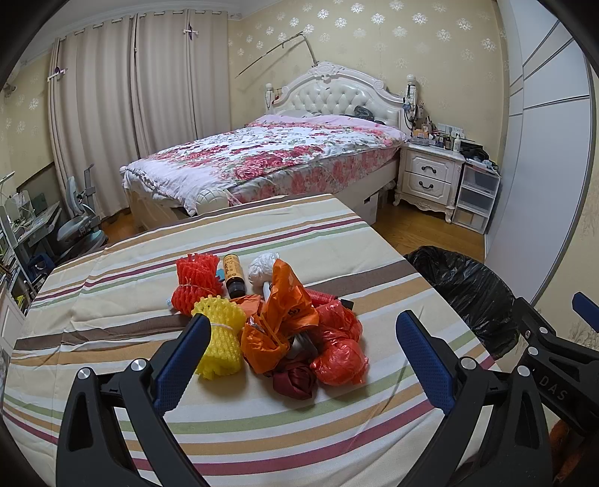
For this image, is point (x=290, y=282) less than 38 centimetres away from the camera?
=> Yes.
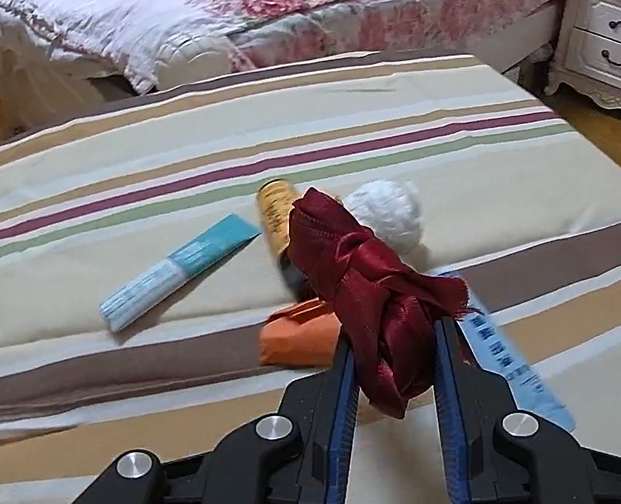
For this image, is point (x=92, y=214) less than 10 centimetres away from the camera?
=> No.
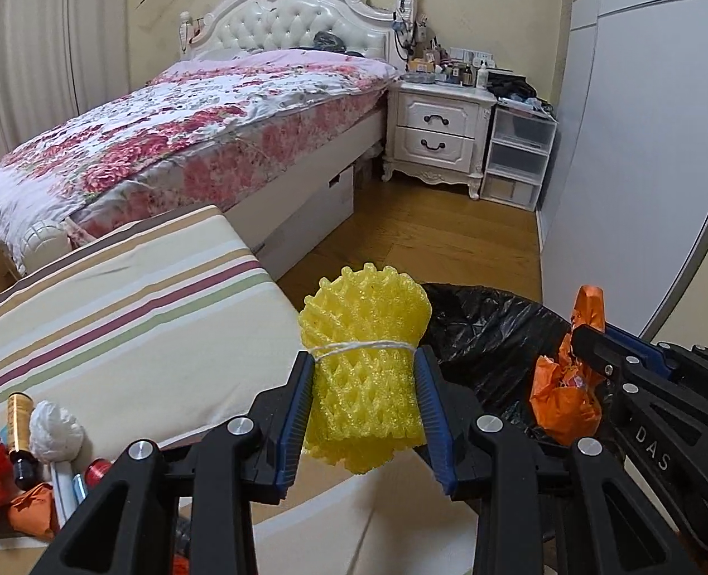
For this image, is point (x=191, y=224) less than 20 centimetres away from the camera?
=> No.
